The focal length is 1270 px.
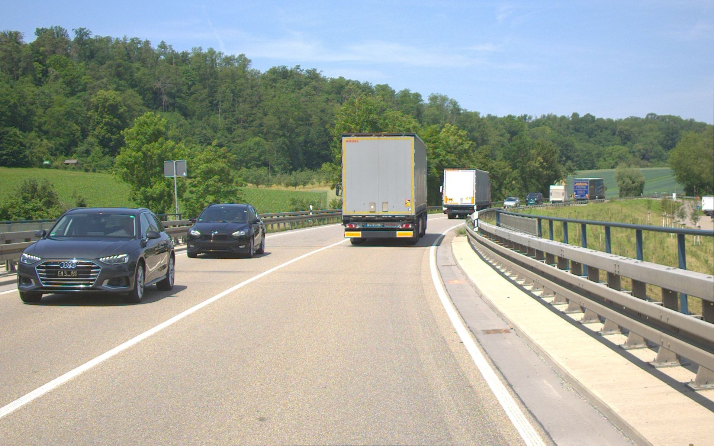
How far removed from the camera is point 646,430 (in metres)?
8.32

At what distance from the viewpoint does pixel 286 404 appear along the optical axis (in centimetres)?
979

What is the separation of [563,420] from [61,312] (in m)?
10.3

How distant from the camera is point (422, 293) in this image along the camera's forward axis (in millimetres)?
22051

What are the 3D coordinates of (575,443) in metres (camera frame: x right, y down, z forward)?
(1.46, 1.48, 8.42)

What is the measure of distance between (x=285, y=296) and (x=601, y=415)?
38.6ft

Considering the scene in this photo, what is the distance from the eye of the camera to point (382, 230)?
143 feet

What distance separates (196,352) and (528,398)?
425 cm

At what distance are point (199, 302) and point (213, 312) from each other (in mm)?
1560

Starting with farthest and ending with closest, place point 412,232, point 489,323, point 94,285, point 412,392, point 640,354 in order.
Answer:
point 412,232
point 94,285
point 489,323
point 640,354
point 412,392

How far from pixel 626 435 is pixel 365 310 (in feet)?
33.1

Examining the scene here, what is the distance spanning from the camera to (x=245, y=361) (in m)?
12.4

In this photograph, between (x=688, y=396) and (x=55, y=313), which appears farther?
(x=55, y=313)

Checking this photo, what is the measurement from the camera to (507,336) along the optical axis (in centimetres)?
1503

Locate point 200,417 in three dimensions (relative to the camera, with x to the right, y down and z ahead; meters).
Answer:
(-1.11, 1.43, 9.22)

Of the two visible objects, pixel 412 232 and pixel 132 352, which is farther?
pixel 412 232

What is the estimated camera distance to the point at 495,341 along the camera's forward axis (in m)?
14.5

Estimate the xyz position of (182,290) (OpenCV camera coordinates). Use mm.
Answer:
(-3013, 1247, 22298)

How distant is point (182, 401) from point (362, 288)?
13027 mm

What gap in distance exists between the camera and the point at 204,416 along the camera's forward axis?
9.22 meters

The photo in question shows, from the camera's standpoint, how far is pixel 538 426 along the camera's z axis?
899cm

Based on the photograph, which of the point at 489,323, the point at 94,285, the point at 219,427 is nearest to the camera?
the point at 219,427

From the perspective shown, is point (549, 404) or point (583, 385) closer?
point (549, 404)
